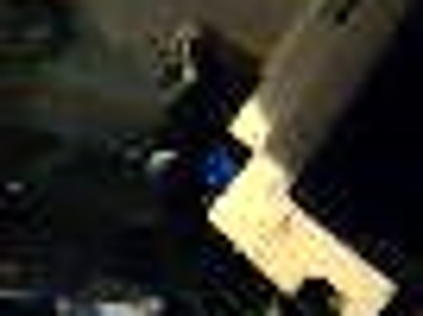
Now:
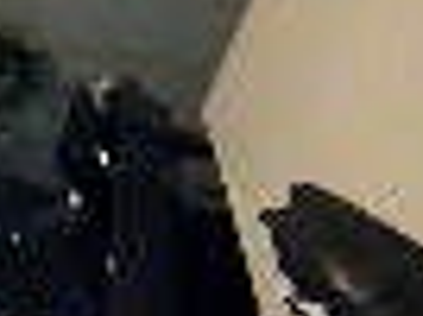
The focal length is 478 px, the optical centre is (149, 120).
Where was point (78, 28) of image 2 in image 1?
out of view
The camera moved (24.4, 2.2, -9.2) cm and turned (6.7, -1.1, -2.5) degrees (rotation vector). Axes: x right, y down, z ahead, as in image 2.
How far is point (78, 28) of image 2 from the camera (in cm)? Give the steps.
In image 1: out of view, so can't triangulate
Estimated depth ≈ 210.8 cm
